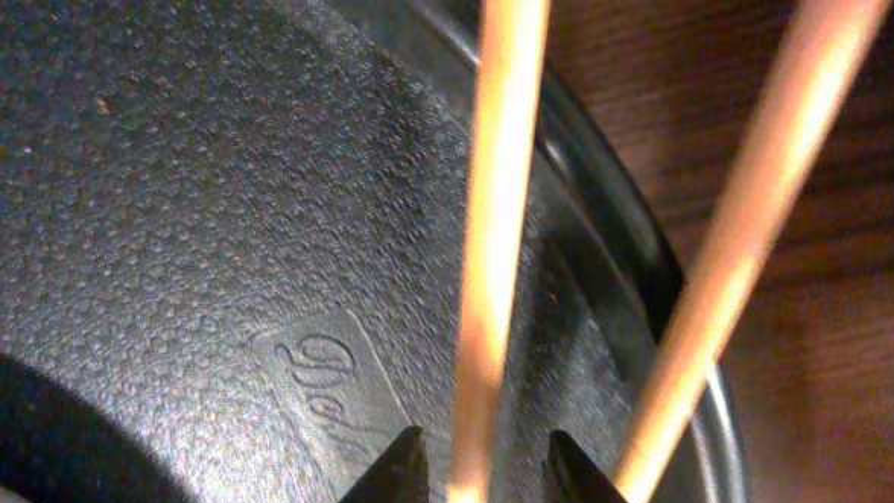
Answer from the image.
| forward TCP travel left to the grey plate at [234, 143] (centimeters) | 2.2 |
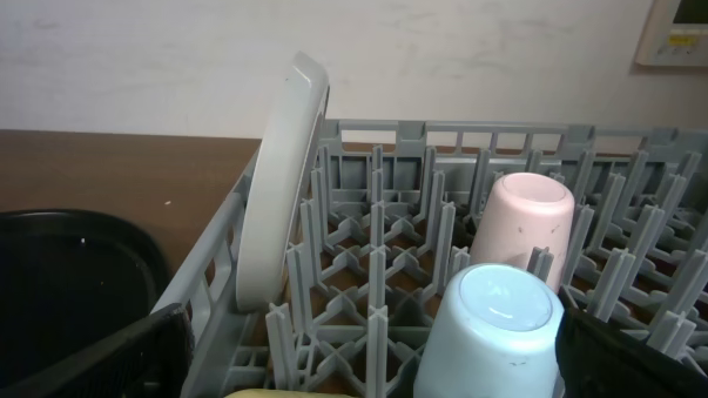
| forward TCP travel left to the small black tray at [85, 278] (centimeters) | 19.7 |
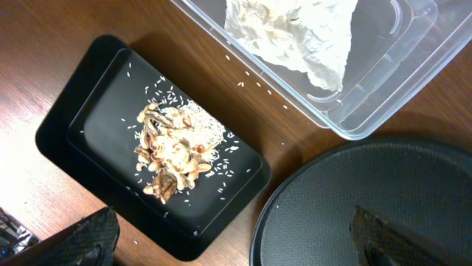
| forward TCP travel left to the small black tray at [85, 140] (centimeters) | 23.6 |
